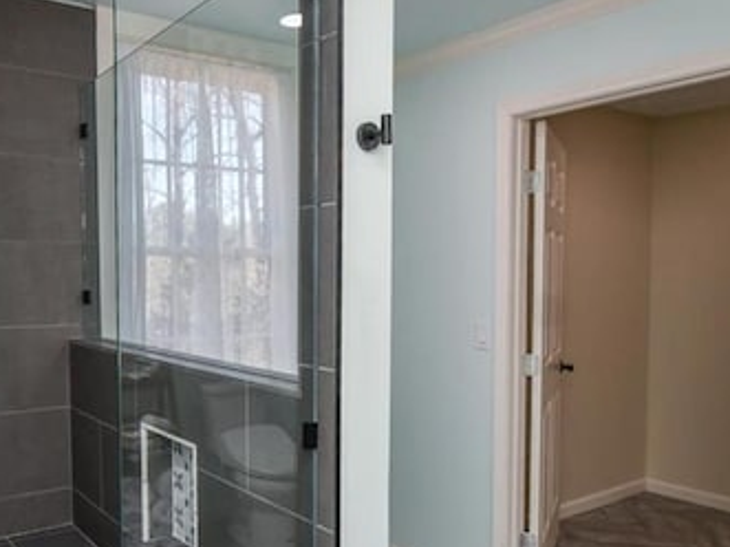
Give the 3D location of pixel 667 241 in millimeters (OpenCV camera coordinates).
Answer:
(1783, -187, 4334)

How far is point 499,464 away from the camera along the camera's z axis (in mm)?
2781

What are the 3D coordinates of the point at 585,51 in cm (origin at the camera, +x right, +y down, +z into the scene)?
(77, -78, 255)

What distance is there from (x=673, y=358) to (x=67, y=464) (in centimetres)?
350

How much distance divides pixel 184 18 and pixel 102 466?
1490 millimetres

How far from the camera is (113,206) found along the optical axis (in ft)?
7.19

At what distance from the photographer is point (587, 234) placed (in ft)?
13.0

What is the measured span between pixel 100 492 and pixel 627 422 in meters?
3.21

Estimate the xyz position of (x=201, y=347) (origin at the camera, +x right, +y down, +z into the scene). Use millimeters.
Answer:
(-386, 174, 1577)

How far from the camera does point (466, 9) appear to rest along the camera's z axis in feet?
8.52

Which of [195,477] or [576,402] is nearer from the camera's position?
[195,477]

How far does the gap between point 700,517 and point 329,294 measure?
354 centimetres

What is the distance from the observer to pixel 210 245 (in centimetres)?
155

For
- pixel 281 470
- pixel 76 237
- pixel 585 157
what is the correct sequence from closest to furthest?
pixel 281 470 < pixel 76 237 < pixel 585 157

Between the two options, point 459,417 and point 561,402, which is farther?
point 561,402

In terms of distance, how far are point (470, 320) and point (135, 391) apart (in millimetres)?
1543

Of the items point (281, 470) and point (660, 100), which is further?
point (660, 100)

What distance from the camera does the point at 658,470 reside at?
4.40 metres

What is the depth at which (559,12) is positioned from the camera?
8.46ft

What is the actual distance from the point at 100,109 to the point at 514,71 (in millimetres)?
1574

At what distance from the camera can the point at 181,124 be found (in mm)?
1620

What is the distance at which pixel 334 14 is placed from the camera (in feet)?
4.17

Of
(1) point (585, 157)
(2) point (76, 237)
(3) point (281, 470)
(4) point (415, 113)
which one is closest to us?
(3) point (281, 470)
